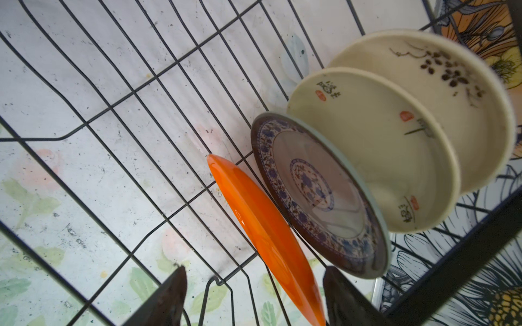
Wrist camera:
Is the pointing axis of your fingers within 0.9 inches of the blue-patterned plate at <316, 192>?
no
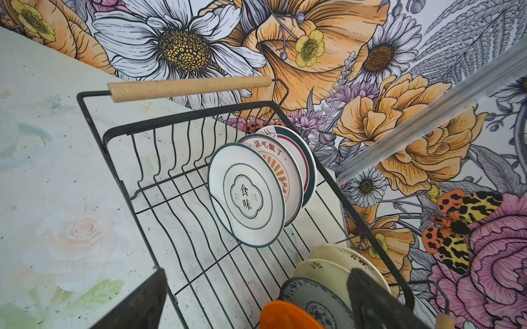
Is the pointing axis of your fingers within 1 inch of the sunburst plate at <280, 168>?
no
